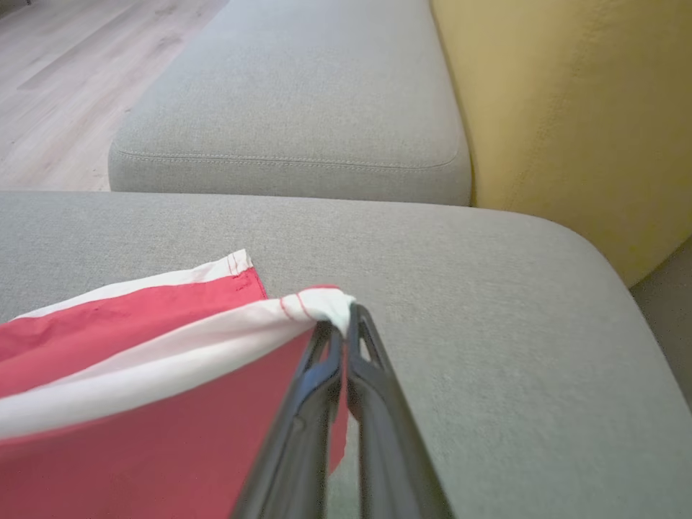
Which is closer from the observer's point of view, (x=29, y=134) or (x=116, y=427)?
(x=116, y=427)

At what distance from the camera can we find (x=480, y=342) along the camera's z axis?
0.278 metres

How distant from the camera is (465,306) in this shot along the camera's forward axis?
0.300 m

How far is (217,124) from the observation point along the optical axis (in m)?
0.546

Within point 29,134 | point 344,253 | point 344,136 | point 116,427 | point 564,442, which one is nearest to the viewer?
point 116,427

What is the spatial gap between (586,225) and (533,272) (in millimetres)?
224

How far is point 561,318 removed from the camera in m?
0.303

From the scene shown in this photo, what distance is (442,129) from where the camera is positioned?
0.572 meters

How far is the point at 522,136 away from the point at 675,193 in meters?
0.205

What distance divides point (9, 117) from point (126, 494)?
1.789 metres

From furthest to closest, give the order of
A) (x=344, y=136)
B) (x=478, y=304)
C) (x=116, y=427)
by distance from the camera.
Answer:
(x=344, y=136) > (x=478, y=304) > (x=116, y=427)

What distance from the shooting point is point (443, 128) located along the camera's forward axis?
1.889 ft

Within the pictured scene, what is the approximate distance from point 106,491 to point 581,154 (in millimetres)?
541

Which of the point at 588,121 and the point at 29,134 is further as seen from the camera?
the point at 29,134

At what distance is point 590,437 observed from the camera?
23.3 cm

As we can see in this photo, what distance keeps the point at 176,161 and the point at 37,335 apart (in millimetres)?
339

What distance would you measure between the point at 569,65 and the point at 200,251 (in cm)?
41.8

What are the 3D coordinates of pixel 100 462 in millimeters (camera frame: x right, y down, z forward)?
(-145, 120, 194)

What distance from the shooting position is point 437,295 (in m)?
0.306

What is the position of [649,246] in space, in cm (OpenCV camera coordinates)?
(44.4, -1.9, 51.7)

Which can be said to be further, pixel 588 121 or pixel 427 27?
pixel 427 27

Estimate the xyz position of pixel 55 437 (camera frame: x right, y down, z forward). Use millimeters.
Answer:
(-172, 105, 194)

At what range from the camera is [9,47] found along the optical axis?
1851 millimetres
